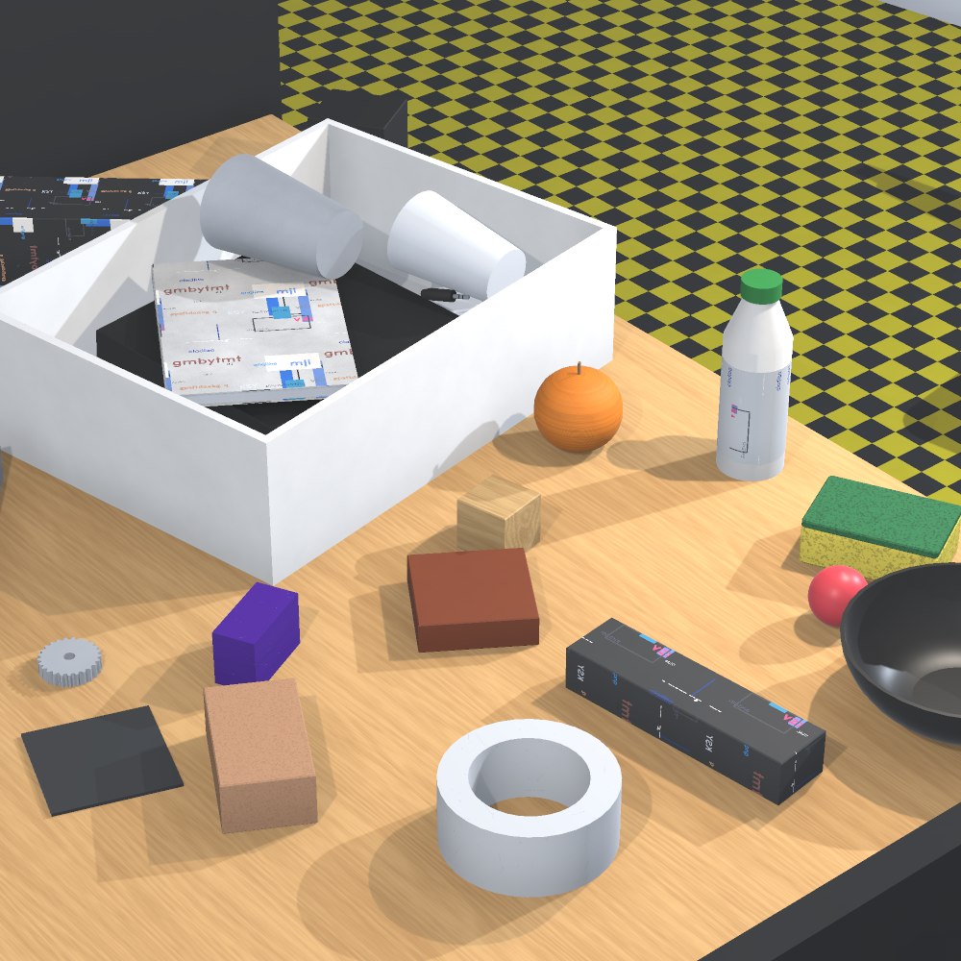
In camera coordinates, the box at <259, 755> has a depth of 178 centimetres.
From the lens, the sponge at <876, 529> is about 200 centimetres away.
In this photo, of pixel <176, 159> and pixel <266, 950>, the one closer to the camera is pixel <266, 950>.
From the lens, the block at <256, 635> is about 188 centimetres away.
